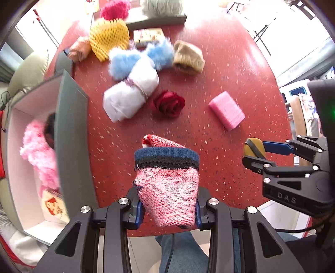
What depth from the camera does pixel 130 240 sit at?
0.690m

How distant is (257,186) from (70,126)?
1.287ft

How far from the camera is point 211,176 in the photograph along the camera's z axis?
232mm

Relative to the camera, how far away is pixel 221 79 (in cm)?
26.0

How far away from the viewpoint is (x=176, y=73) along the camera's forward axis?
0.814 ft

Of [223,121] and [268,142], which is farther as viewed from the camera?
[223,121]

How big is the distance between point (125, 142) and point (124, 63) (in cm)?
15.0

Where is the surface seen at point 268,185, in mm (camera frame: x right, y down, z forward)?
(84, 35, 81)

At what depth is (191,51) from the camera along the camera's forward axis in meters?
0.201

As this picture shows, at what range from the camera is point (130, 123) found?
0.227m

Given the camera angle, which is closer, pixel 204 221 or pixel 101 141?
pixel 204 221

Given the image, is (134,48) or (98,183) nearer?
(98,183)

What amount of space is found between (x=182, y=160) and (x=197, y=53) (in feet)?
0.762

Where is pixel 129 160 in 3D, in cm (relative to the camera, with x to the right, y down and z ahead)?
(-7.0, 3.0, 22.0)

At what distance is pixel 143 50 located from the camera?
0.810ft

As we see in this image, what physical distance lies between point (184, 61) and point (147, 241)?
98.8cm

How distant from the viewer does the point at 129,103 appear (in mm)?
186
